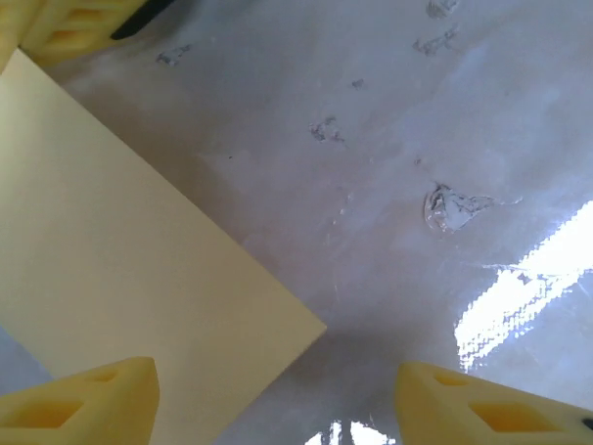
Q: What advance is still needed to bring the fingertips level with the paper at pixel (95, 244)?
A) 0.090 meters B) 0.047 meters C) 0.025 meters D) 0.013 meters
A: C
Q: Sideways adjustment for the paper at pixel (95, 244)?
A) right: 0.050 meters B) left: 0.050 meters
A: B
Q: How much up or down, in tool terms, separates the jaws' aim from the paper at pixel (95, 244)?
A) down: 0.024 meters B) up: 0.024 meters
A: B
